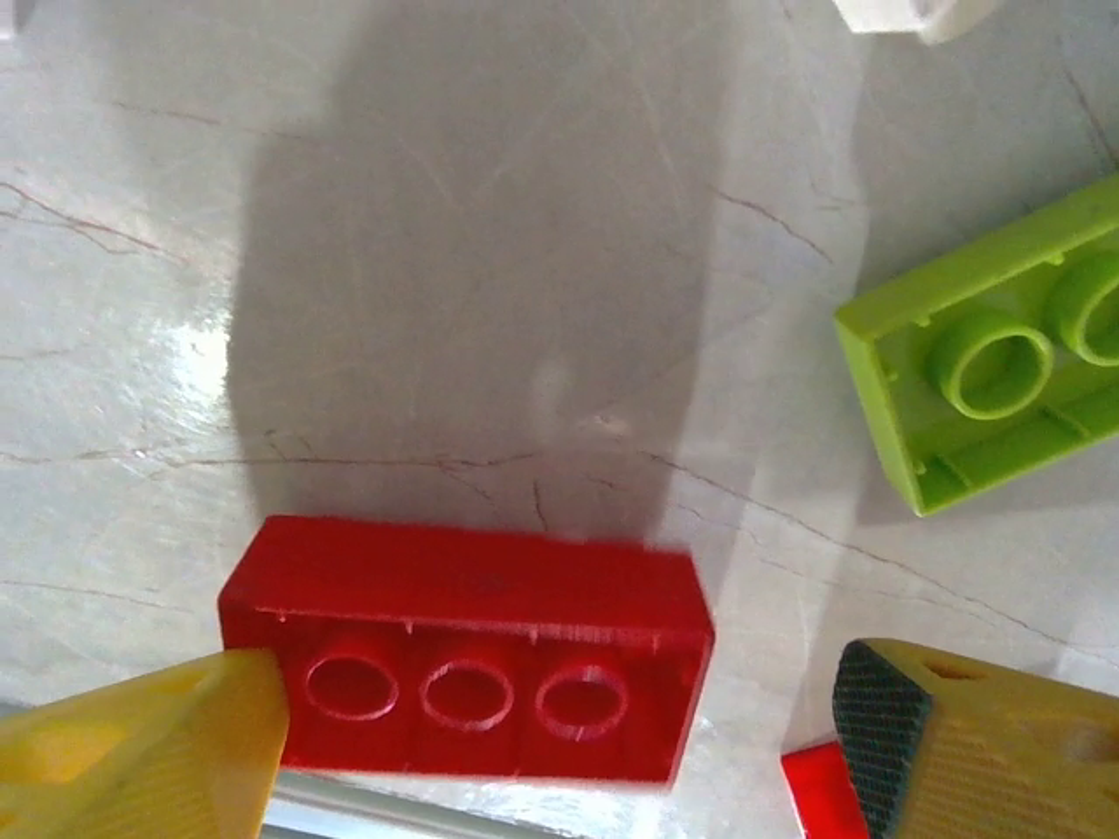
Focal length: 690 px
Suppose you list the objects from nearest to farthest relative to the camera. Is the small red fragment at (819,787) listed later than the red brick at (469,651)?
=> yes
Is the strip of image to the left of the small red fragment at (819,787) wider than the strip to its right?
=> yes
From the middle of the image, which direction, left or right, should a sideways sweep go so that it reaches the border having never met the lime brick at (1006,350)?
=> left
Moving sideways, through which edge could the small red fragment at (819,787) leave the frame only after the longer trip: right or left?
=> left
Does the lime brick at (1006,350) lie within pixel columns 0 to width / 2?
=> no
